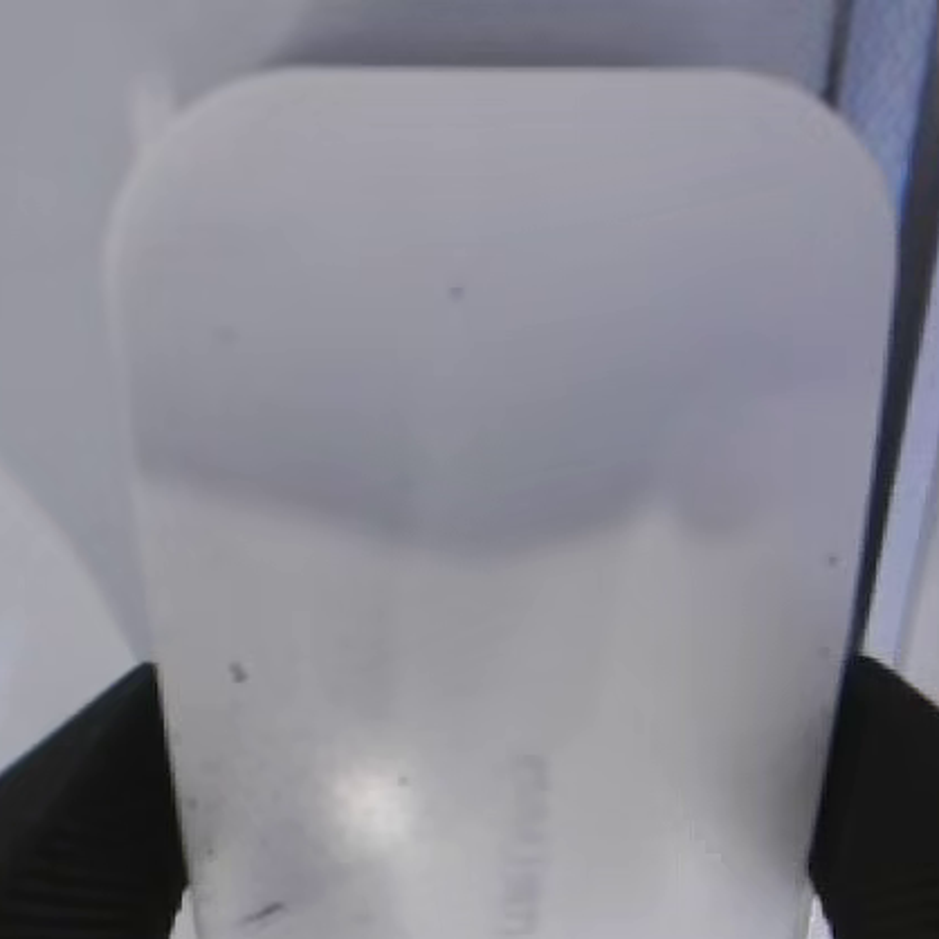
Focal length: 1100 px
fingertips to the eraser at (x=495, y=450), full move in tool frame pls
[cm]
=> left: 0.1 cm, up: 3.8 cm and back: 1.3 cm
